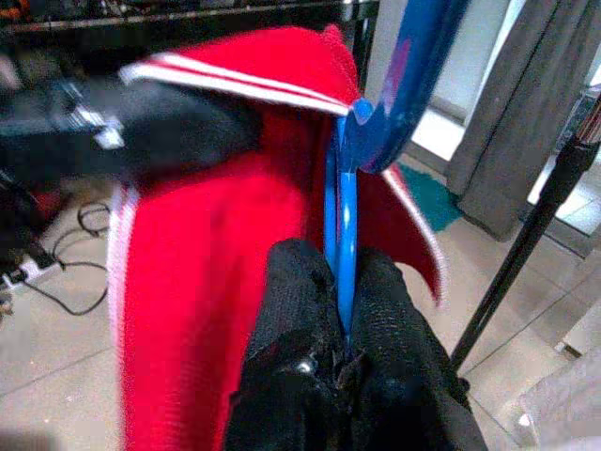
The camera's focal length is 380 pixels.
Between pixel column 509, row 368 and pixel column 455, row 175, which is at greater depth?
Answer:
pixel column 455, row 175
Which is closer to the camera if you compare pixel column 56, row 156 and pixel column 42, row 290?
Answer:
pixel column 56, row 156
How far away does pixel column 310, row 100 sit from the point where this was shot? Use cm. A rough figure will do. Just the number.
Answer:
11
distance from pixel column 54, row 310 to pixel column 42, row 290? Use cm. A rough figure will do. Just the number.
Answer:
9
